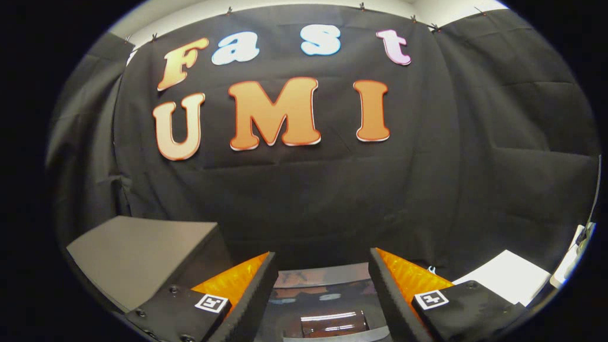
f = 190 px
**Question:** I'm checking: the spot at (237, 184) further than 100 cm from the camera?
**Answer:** no

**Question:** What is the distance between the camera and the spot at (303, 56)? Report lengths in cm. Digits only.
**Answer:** 72.4

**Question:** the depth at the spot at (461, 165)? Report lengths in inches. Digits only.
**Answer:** 30.2

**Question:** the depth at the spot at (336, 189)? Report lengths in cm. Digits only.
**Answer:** 81.6

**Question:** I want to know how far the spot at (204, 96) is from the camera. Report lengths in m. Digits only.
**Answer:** 0.718

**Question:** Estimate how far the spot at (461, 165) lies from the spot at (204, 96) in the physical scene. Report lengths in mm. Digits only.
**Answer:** 1363

